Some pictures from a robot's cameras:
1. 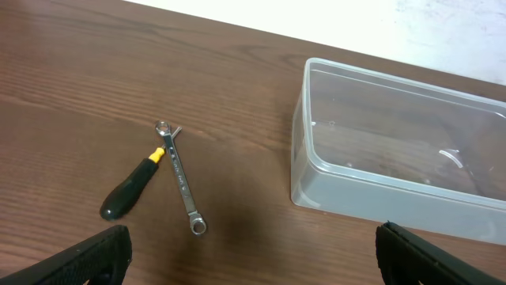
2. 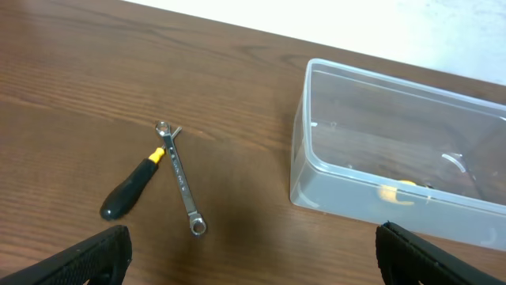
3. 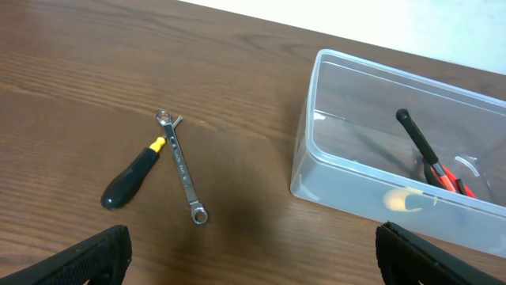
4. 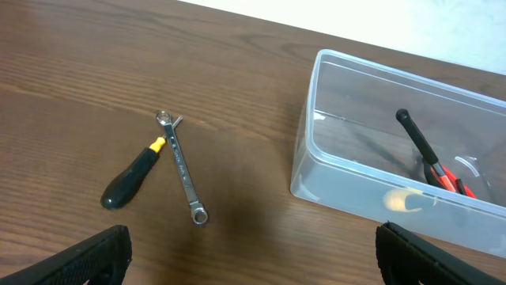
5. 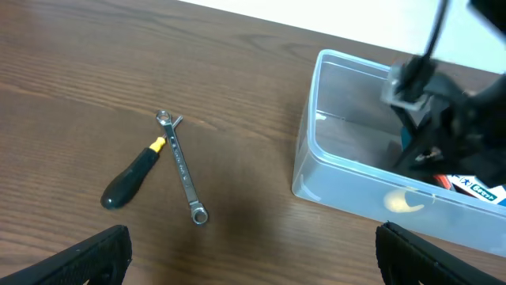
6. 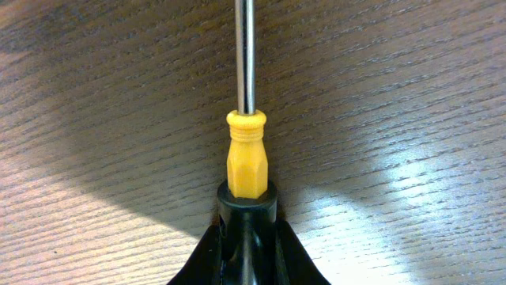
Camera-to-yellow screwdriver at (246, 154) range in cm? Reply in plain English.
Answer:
From the look of it, the yellow screwdriver at (246, 154) is 7.2 centimeters from the camera.
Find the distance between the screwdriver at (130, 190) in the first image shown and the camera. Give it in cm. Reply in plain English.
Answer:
The distance between the camera and the screwdriver at (130, 190) in the first image shown comes out to 27.5 centimeters.
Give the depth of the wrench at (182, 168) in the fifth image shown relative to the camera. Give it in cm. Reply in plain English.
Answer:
The wrench at (182, 168) in the fifth image shown lies at roughly 30.2 centimeters from the camera.
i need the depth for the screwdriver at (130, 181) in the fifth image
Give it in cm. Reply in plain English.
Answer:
In camera coordinates, the screwdriver at (130, 181) in the fifth image has a depth of 26.8 centimeters.
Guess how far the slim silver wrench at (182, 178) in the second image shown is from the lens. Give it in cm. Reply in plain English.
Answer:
The camera is separated from the slim silver wrench at (182, 178) in the second image shown by 30.7 centimeters.
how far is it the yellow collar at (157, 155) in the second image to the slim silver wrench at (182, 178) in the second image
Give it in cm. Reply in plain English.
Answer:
The distance from the yellow collar at (157, 155) in the second image to the slim silver wrench at (182, 178) in the second image is 4.4 centimeters.
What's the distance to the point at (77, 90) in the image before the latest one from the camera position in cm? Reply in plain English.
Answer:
The distance between the camera and the point at (77, 90) in the image before the latest one comes out to 35.2 centimeters.
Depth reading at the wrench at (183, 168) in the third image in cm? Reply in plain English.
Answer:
From the lens, the wrench at (183, 168) in the third image is about 30.4 centimeters away.
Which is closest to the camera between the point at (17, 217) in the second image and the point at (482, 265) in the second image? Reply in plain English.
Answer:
In the comparison between the point at (17, 217) in the second image and the point at (482, 265) in the second image, the closer to the camera is the point at (17, 217) in the second image.
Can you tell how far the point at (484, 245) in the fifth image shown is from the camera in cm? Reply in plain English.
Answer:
From the look of it, the point at (484, 245) in the fifth image shown is 29.4 centimeters from the camera.
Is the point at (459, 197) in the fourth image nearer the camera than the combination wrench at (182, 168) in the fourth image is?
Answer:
yes
